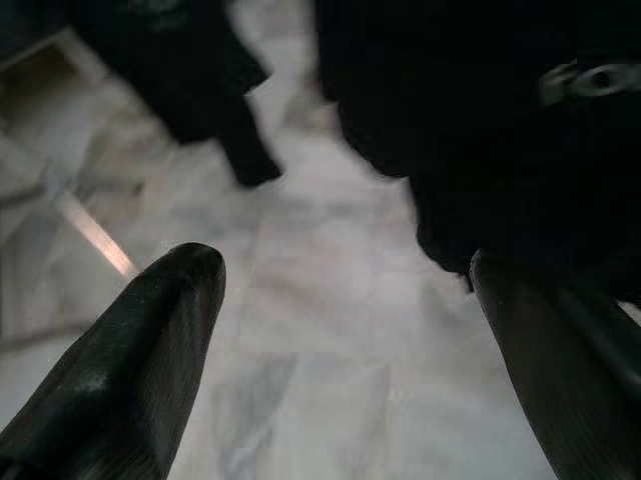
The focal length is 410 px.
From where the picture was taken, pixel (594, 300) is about 6.8 cm away.
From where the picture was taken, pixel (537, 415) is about 7.7 cm away.
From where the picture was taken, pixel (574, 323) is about 6.6 cm away.
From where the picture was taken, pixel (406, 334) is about 76.2 cm away.
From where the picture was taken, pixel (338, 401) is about 73.5 cm away.
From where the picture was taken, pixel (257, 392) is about 77.2 cm away.
